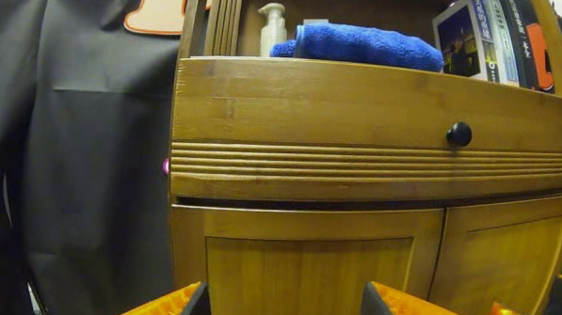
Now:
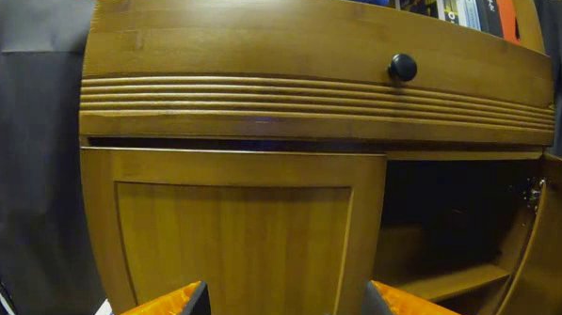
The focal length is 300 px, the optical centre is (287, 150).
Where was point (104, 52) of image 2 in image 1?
[195, 117]
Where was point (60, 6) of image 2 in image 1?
[111, 44]
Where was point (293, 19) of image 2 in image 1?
[365, 90]
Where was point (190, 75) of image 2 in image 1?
[278, 144]
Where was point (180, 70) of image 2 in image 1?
[268, 138]
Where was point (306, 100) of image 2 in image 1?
[379, 166]
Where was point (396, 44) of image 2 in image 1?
[453, 110]
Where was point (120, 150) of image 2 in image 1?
[212, 210]
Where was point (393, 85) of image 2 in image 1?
[451, 149]
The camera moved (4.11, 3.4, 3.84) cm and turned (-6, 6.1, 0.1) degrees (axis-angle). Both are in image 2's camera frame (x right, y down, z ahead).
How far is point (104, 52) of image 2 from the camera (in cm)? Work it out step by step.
Match in image 1: (195, 117)
Lens distortion: too large to triangulate
Depth by eye: about 21.2 cm
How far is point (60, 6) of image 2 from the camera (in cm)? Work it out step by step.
Match in image 1: (111, 44)
Lens distortion: too large to triangulate
Depth by eye: about 44.1 cm
